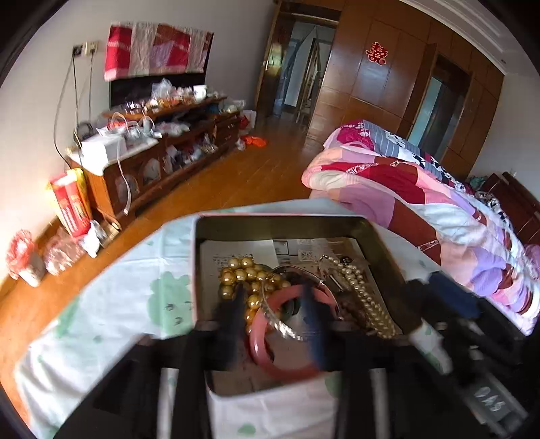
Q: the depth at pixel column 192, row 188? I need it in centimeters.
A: approximately 130.4 cm
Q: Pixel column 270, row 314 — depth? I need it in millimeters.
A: approximately 131 mm
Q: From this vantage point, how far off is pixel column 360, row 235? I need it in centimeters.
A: approximately 24.8 cm
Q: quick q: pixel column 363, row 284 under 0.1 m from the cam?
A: no
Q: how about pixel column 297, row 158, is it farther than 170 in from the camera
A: no
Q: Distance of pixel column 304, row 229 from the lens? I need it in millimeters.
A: approximately 232 mm
